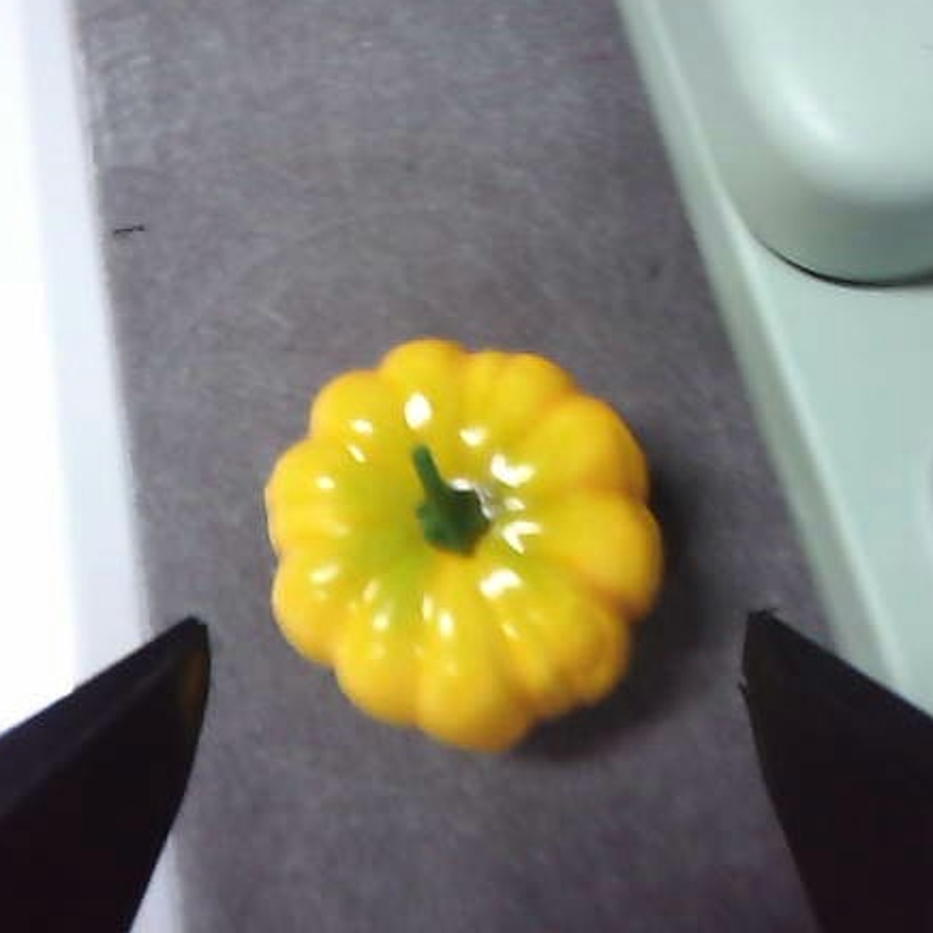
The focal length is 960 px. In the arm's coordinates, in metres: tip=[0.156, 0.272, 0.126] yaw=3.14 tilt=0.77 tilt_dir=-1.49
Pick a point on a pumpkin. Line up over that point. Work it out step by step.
Pumpkin: pixel (463, 538)
Where the gripper would land: (500, 701)
Gap right in the image: about -0.007 m
Gap up in the image: about 0.028 m
Image right, in the arm's axes = (cos(yaw), sin(yaw)) = (cos(3.14), sin(3.14)) = (-1.000, 0.002)
Image up, in the arm's axes = (-sin(yaw), cos(yaw)) = (-0.002, -1.000)
Move = gap right * image right + gap up * image up = -0.007 * (-1.000, 0.002) + 0.028 * (-0.002, -1.000) = (0.007, -0.028) m
Goal = tip + move = (0.156, 0.272) + (0.007, -0.028) = (0.163, 0.244) m
Distance to move = sqrt(0.007^2 + (-0.028)^2) = 0.029 m
Lined up to begin with (within 0.02 m)? 0.029 >= 0.02, so no
